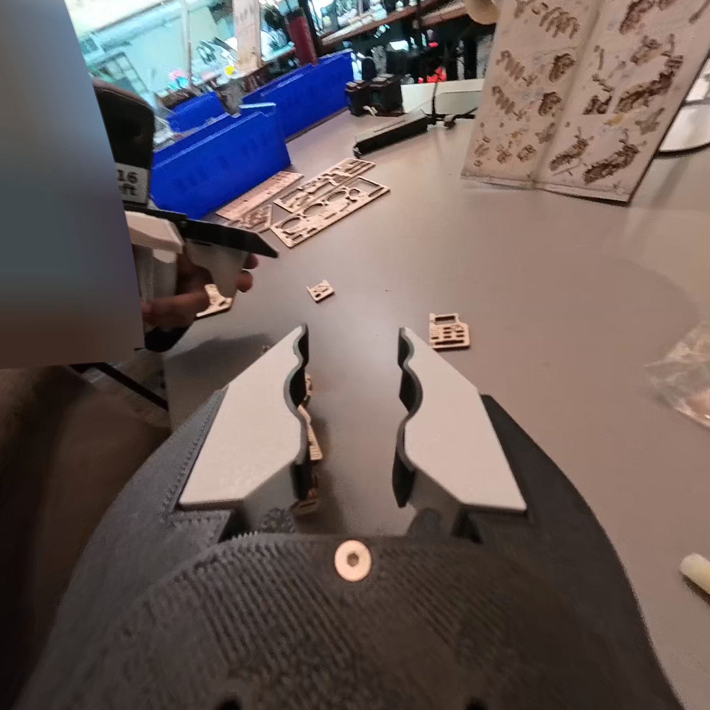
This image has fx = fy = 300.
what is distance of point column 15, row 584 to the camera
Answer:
142 millimetres
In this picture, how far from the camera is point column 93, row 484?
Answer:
194 millimetres
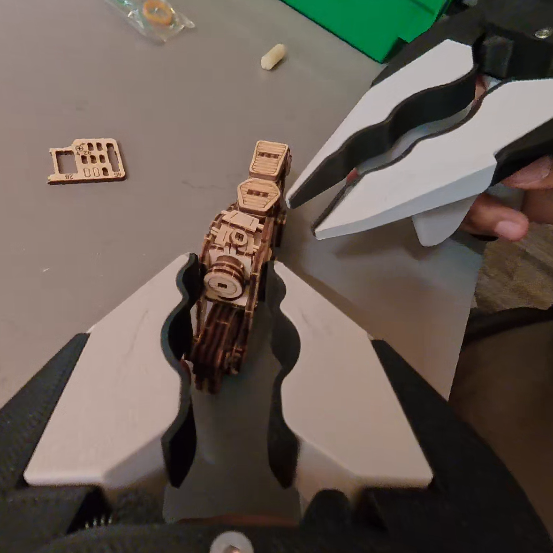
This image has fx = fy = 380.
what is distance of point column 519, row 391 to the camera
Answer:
204 millimetres
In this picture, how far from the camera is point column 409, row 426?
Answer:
74 millimetres
